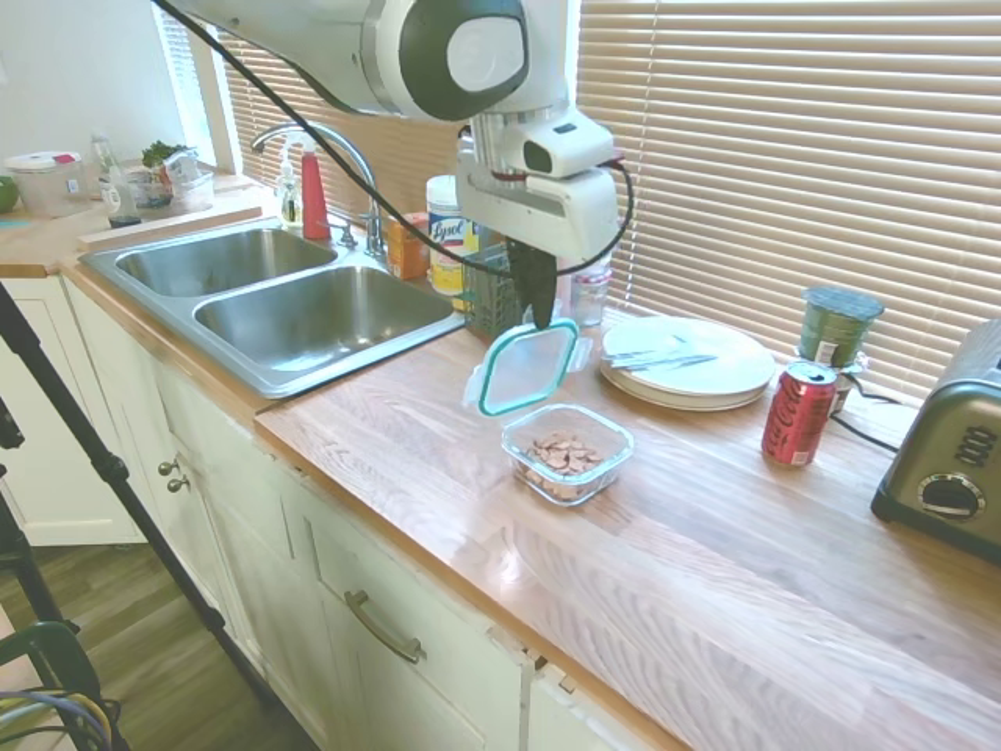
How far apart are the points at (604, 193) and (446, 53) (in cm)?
16.6
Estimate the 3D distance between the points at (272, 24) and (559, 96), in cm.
22.1
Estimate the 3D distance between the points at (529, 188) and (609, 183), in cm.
7.7
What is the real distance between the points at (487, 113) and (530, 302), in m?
0.197
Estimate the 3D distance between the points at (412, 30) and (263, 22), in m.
0.119
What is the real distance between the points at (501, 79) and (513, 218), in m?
0.156
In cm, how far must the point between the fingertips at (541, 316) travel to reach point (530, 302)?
2.5
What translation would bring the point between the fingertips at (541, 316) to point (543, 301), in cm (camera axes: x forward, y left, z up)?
-2.5, 0.0, 1.4
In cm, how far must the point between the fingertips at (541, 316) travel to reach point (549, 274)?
5.7
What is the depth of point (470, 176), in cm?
61.1
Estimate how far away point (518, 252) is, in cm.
61.1
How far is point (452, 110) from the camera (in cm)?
43.3
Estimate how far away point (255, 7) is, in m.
0.424
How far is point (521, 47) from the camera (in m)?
0.441
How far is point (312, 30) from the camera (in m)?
0.461
